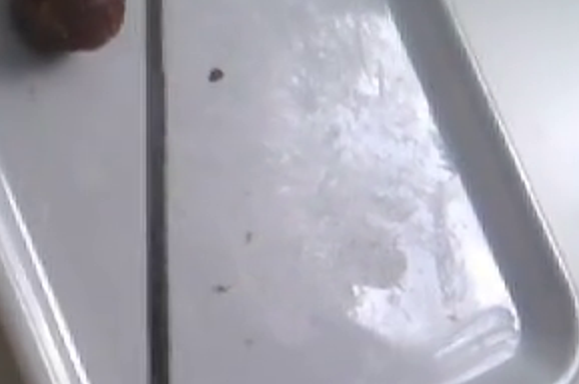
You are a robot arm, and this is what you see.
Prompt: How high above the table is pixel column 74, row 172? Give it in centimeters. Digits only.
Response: 0.0

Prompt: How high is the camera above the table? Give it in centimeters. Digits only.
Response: 21.1

